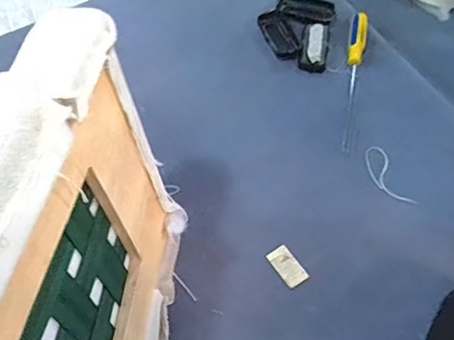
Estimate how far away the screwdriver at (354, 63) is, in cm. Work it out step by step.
Opposite edges: (362, 12), (342, 151)
Actual size parallel to the image plane ~ 25.1 cm
Size in pixels = sqrt((362 - 342)**2 + (151 - 12)**2) = 140 px
Focal length ~ 510 px
Distance from the camera = focal length * actual size / size in pixels = 510 * 25.1 / 140 = 91.4 cm
